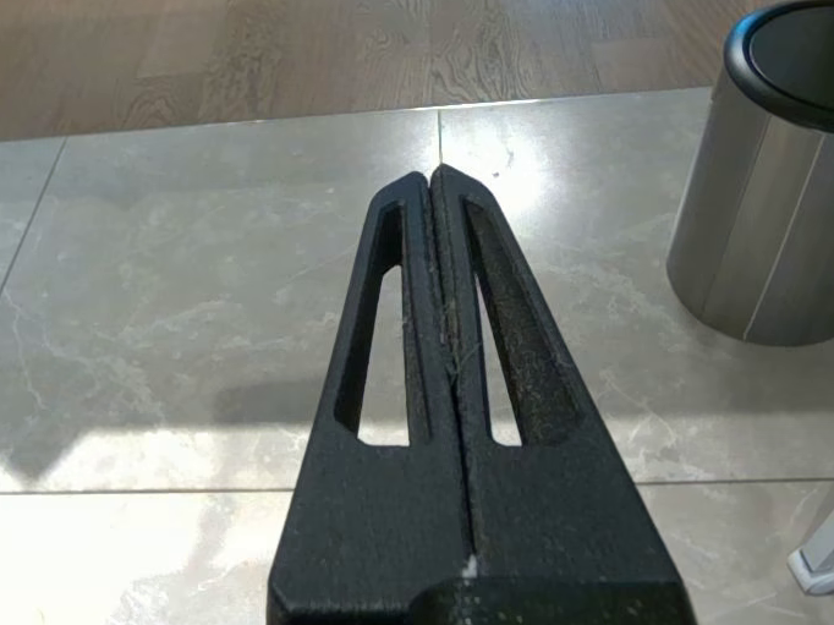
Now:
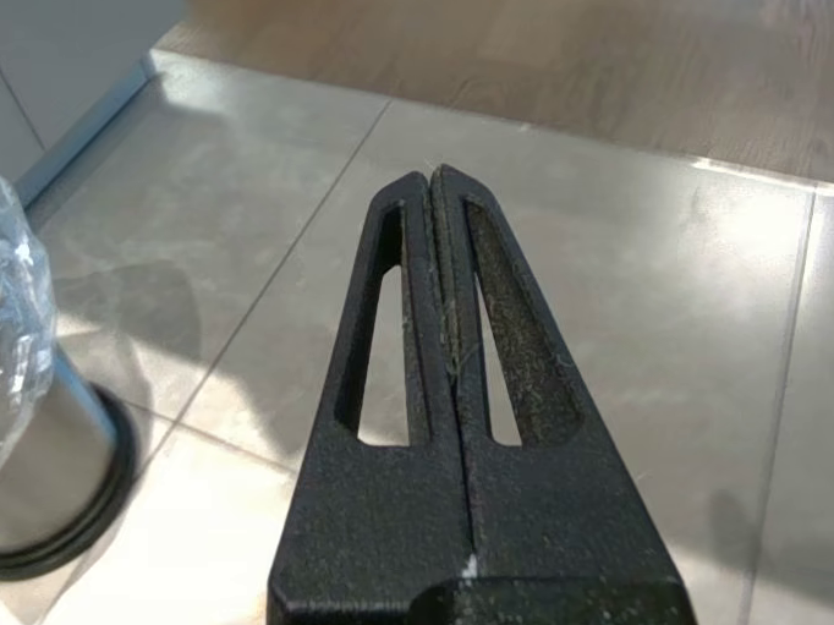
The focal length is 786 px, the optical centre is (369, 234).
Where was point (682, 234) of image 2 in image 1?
[345, 174]
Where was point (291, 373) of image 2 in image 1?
[23, 407]
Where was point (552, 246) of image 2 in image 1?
[238, 219]
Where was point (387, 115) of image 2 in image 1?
[65, 151]
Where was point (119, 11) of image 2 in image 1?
out of view
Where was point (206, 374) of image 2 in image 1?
out of view
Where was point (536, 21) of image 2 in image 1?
[186, 34]
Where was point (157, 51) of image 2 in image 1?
out of view
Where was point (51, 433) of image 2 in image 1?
out of view
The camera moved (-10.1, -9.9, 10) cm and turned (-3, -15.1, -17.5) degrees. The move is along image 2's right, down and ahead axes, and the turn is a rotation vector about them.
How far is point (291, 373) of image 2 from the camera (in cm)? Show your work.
Same point in image 1: (23, 407)
Lens distortion: small
With the camera's turn undone = (23, 407) rotated by (3, 15.1, 17.5) degrees = (222, 280)
Shift in y = 280 - 373 = -93 px
Pixels from centre = 280 - 234 = 46 px
Depth = (focal length × move down - pixels from centre × move ahead) / shift = (786 × (-9.9) - 46 × 10) / (-93) = (-7781.4 - 460) / (-93) = -8241.4 / (-93) = 88.6 cm
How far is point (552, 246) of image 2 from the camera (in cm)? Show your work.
Same point in image 1: (238, 219)
Lens distortion: small
With the camera's turn undone = (238, 219) rotated by (3, 15.1, 17.5) degrees = (460, 171)
Shift in x = 460 - 552 = -92 px
Pixels from centre = 460 - 369 = 91 px
Depth = (focal length × move right - pixels from centre × move ahead) / shift = (786 × (-10.1) - 91 × 10) / (-92) = (-7938.6 - 910) / (-92) = -8848.6 / (-92) = 96.2 cm
